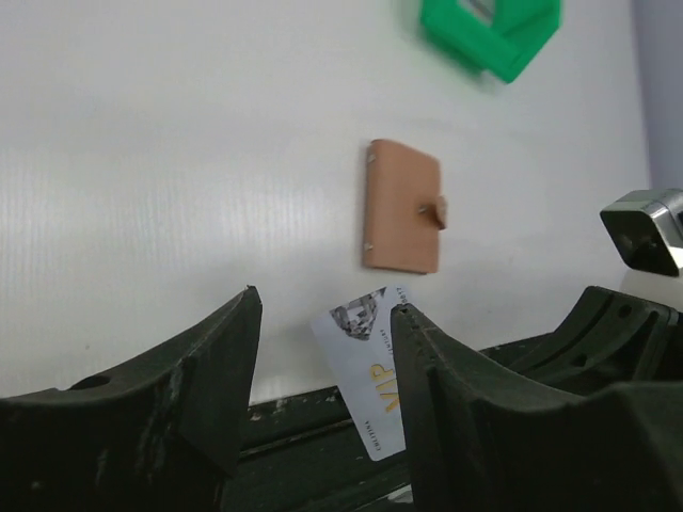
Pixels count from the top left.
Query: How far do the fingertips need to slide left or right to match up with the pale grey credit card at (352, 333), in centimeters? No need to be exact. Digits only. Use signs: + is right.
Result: 1
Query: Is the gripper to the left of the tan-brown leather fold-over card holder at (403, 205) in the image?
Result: yes
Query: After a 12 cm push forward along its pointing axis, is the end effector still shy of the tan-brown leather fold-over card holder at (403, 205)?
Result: yes
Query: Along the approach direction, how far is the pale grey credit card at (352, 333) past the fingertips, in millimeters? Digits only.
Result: 26
